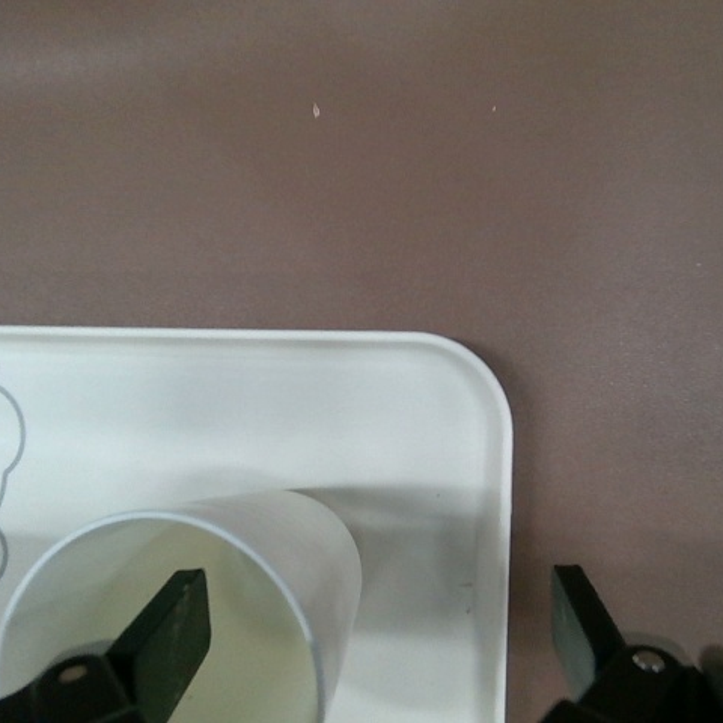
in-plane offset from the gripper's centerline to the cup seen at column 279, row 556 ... 0.023 m left; 0.016 m up
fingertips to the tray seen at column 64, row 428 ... 0.123 m left; 0.028 m up; 0.061 m forward
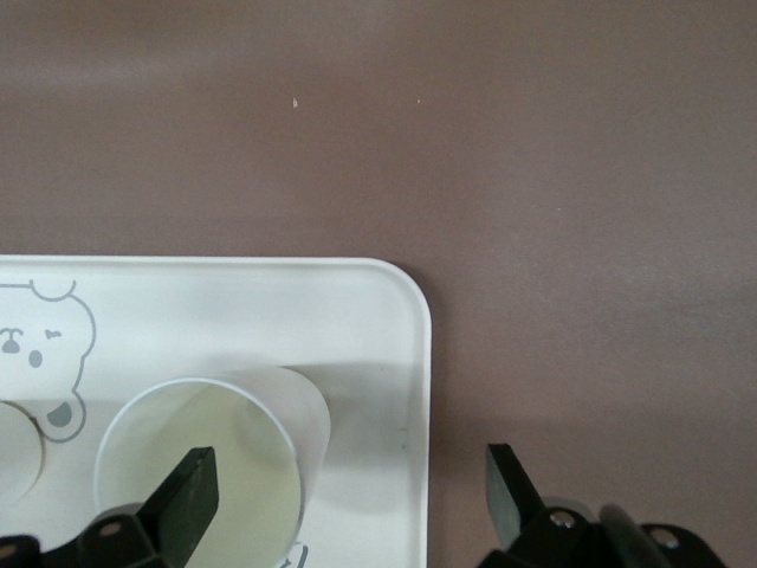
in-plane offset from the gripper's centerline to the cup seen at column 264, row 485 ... 0.047 m left; 0.046 m down
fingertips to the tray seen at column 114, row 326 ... 0.135 m left; 0.028 m up; 0.091 m forward
